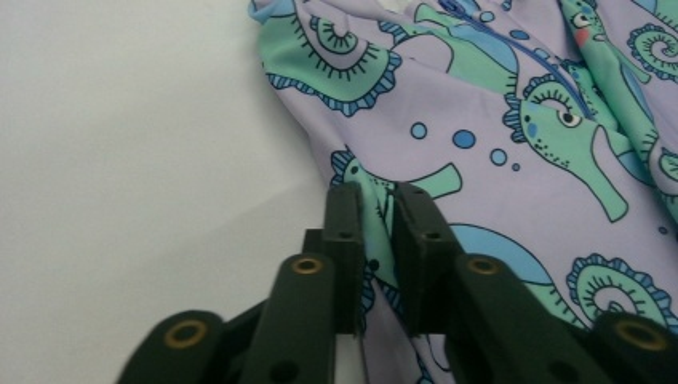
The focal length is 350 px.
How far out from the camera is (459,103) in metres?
0.111

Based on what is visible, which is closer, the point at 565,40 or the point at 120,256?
the point at 120,256

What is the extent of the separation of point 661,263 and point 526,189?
3.9 cm

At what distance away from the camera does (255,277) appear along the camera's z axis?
0.105 m

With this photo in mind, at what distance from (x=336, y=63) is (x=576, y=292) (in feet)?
0.295

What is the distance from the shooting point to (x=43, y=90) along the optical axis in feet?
0.412

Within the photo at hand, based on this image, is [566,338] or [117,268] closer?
[566,338]

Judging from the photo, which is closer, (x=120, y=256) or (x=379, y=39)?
(x=120, y=256)

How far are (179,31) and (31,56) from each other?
55 millimetres

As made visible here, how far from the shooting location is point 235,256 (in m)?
0.107

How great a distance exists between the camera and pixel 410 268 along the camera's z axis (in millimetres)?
75

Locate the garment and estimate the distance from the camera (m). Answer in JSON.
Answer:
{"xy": [494, 96], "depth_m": 0.114}

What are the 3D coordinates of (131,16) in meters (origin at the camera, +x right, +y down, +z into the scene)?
(-0.088, -0.075, 0.146)

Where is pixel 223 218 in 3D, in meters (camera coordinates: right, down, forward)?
(-0.038, 0.008, 0.112)

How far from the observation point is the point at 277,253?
10.9 centimetres

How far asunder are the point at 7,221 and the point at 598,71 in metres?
0.208

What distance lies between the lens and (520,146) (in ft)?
0.350

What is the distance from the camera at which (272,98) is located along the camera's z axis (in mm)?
136
